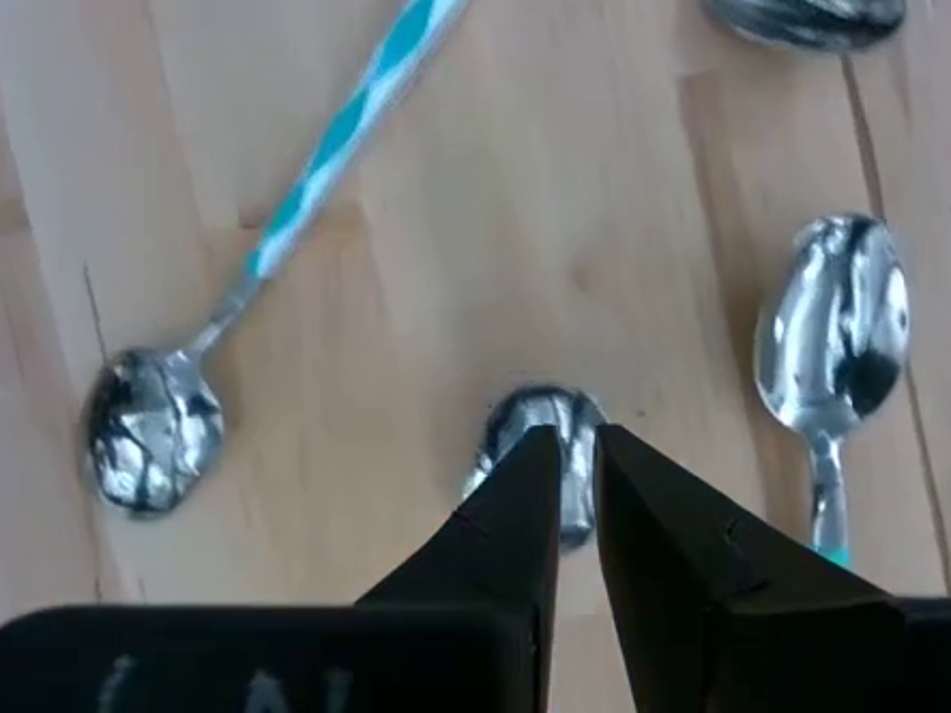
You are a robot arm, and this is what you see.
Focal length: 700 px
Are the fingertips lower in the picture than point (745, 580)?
No

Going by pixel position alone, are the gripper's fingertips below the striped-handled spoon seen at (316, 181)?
Yes

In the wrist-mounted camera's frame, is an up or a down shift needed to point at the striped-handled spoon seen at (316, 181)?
Up

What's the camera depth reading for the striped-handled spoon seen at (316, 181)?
17.8 cm

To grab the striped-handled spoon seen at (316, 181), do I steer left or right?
Left

